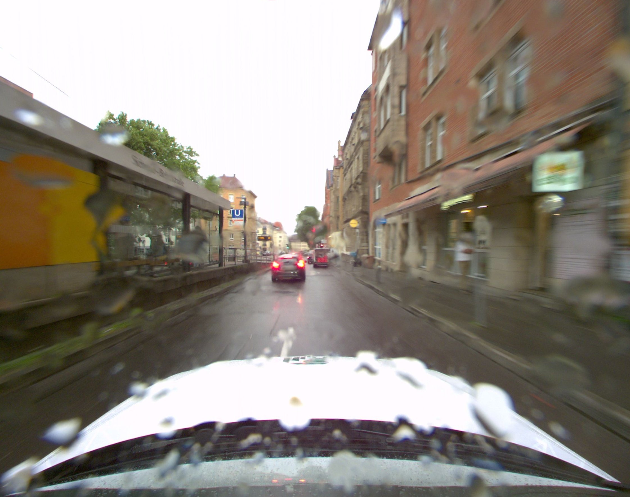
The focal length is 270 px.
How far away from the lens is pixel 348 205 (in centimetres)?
3529

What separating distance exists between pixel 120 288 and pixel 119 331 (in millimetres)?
961

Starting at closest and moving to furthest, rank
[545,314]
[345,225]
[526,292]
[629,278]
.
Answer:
[629,278] → [545,314] → [526,292] → [345,225]

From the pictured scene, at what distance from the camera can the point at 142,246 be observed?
638 centimetres

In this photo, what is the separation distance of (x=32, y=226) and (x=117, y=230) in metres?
1.87

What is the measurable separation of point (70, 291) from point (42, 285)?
481mm

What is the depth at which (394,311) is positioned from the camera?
7229 millimetres

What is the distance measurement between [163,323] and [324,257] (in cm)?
2250

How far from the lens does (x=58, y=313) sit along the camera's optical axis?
12.8 ft

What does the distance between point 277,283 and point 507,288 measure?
9.32 meters

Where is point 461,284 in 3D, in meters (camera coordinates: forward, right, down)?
(8.40, 4.39, 1.08)

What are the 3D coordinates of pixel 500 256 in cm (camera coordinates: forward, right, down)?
(746, 487, 21)

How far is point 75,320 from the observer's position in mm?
4169

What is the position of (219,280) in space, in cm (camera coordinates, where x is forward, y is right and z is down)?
(1147, -411, 136)

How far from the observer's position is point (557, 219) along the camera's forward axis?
19.1 ft

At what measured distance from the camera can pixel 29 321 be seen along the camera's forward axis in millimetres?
3444

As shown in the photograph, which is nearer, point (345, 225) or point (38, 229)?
point (38, 229)

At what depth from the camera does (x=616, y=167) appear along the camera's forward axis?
468 cm

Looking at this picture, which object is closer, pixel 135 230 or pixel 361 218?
pixel 135 230

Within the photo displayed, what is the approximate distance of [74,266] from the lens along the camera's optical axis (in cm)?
432

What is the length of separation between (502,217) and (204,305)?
8.71m

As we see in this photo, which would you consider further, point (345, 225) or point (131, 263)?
point (345, 225)

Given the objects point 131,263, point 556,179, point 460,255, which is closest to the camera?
point 556,179
